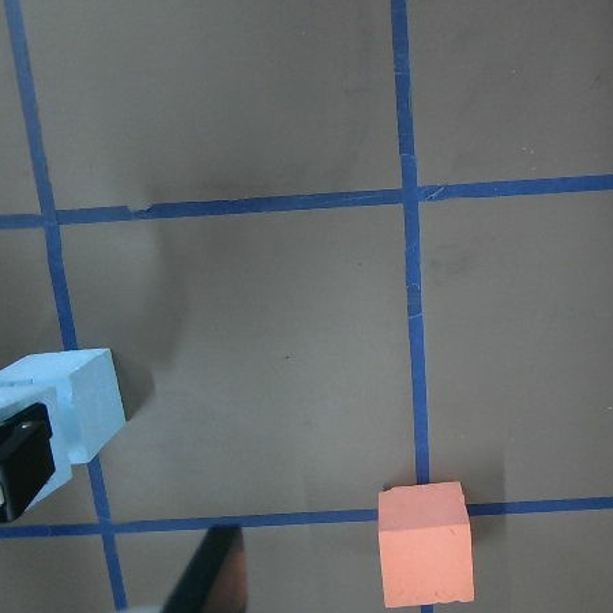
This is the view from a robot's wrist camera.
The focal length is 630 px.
TCP to the block at [427, 556] along tool axis: 25 cm
Image vertical correction to aim the fingers at the block at [427, 556]: Down
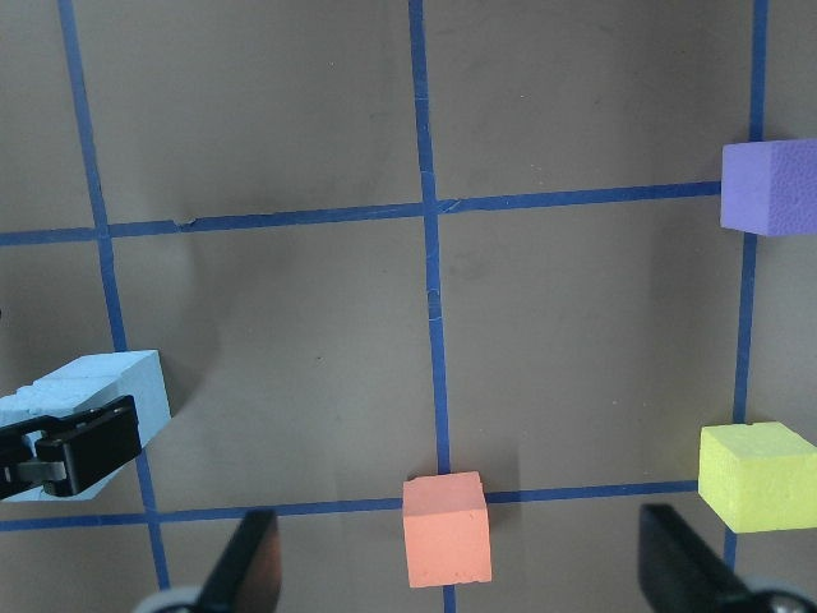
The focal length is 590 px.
TCP to the block at [443, 507] along tool axis: 26 cm
